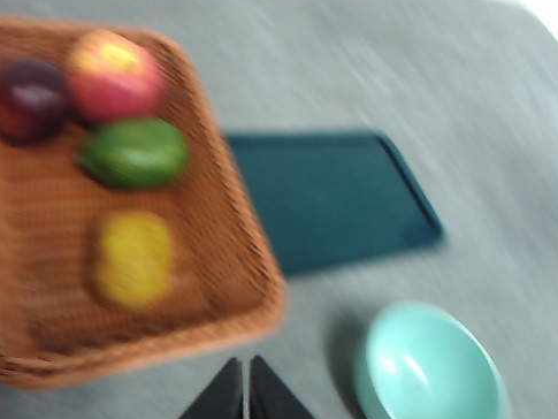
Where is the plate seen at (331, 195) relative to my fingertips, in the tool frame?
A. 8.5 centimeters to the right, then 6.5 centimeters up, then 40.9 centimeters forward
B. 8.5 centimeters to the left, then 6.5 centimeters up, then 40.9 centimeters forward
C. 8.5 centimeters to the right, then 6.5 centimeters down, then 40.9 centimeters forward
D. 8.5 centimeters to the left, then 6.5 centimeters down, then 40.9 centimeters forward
C
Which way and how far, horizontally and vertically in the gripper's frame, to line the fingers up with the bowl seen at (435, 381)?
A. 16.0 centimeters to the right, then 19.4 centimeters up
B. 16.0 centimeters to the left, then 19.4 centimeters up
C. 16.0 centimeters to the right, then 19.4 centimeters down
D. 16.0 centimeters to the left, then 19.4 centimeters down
C
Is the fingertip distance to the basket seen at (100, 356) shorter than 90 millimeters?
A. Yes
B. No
B
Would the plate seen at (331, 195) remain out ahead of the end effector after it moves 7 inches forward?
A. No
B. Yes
B
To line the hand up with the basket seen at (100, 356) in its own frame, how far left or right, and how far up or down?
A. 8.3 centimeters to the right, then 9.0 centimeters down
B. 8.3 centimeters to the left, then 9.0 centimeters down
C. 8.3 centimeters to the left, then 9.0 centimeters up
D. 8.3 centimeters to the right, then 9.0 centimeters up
B
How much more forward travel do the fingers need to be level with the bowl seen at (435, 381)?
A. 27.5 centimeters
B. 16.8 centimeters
A
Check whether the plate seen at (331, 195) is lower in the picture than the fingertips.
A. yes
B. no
B
